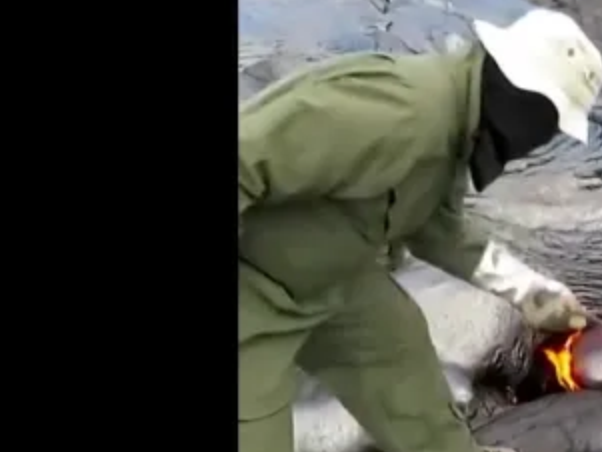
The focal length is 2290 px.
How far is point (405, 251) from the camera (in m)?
4.778
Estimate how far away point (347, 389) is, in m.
4.812
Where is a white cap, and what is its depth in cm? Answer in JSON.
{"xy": [551, 63], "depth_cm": 470.4}
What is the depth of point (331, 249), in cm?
466.9
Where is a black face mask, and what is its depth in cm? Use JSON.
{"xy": [507, 125], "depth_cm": 467.4}
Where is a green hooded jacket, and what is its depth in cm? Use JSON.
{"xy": [359, 171], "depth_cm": 457.8}
